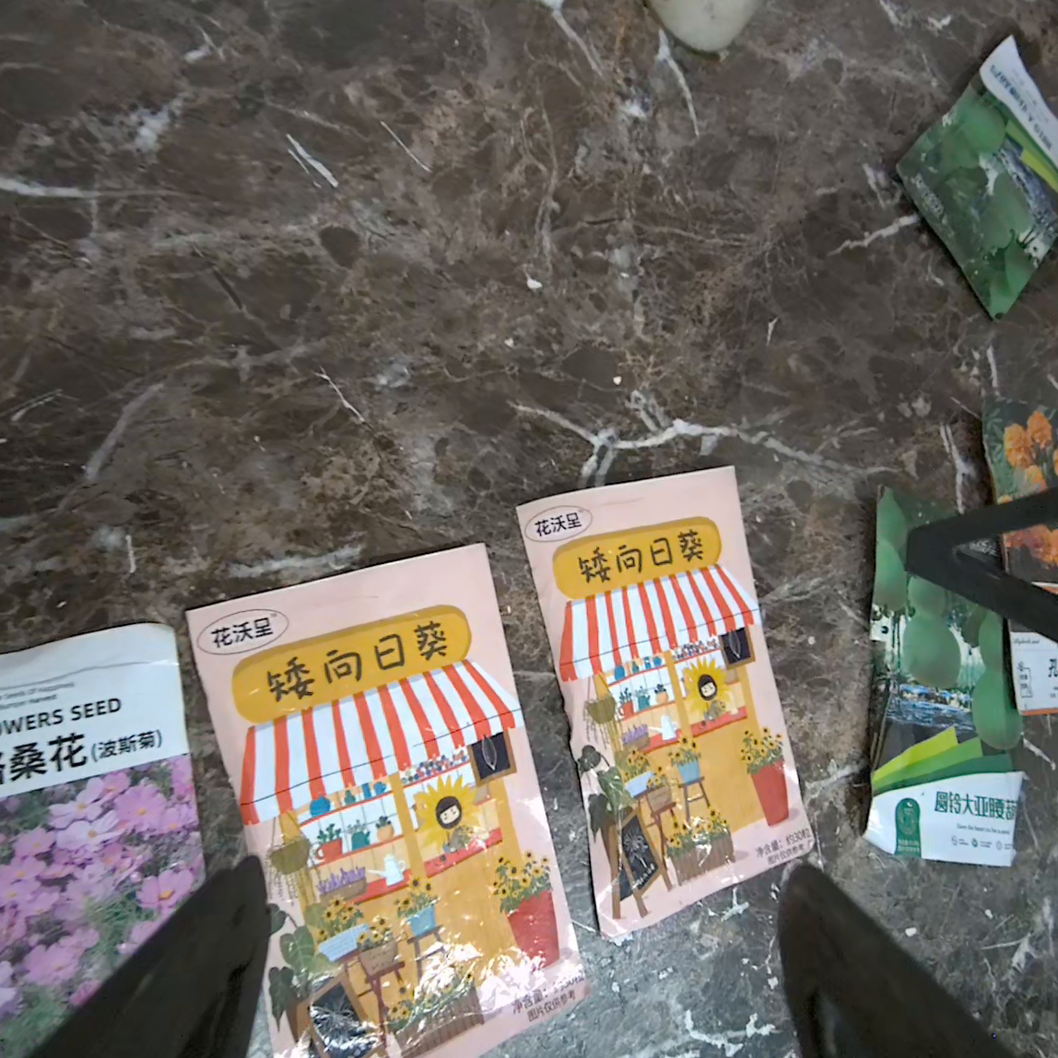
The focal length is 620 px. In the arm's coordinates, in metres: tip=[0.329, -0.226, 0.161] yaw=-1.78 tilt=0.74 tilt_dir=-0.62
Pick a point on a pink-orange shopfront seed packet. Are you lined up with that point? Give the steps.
Pink-orange shopfront seed packet: pixel (359, 685)
Where the gripper would land, going straight down: (382, 776)
Error right in the picture ≈ -0.010 m
Error up in the picture ≈ 0.031 m
Picture right, in the arm's axes = (cos(yaw), sin(yaw)) = (cos(-1.78), sin(-1.78)) = (-0.208, -0.978)
Picture up, in the arm's axes = (-sin(yaw), cos(yaw)) = (0.978, -0.208)
Move = error right × picture right + error up × picture up = -0.010 × (-0.208, -0.978) + 0.031 × (0.978, -0.208) = (0.032, 0.003) m
Target = tip + move = (0.329, -0.226) + (0.032, 0.003) = (0.361, -0.223) m
Length of the move = √(0.032² + 0.003²) = 0.032 m
Lined up (within 0.02 m)? 0.032 ≥ 0.02, so no
